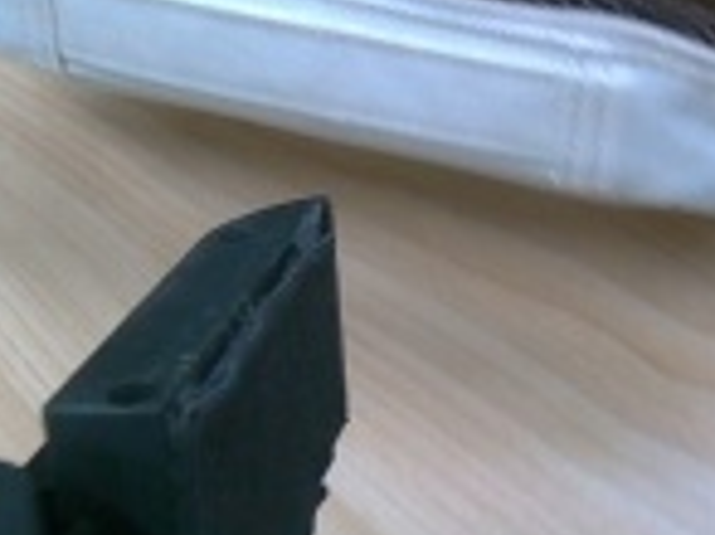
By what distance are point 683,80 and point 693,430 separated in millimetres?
86

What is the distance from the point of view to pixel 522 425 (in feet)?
0.796

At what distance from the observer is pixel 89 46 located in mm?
242

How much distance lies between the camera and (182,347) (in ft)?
0.255

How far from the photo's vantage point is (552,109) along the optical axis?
198 mm

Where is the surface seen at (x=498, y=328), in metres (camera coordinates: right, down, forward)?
(0.035, 0.015, 0.258)

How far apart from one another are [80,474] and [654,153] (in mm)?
146

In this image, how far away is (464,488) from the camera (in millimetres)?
237

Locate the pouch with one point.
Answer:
(396, 60)

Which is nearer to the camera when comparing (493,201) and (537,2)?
(537,2)

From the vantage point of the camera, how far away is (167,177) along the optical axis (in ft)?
0.998

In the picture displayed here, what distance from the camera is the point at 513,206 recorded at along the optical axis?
277mm

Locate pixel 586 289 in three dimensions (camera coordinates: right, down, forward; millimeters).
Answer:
(57, 6, 259)

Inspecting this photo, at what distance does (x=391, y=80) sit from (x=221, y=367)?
143 mm

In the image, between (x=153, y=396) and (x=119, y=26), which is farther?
(x=119, y=26)

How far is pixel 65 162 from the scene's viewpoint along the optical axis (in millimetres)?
314

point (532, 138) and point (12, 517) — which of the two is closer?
point (12, 517)
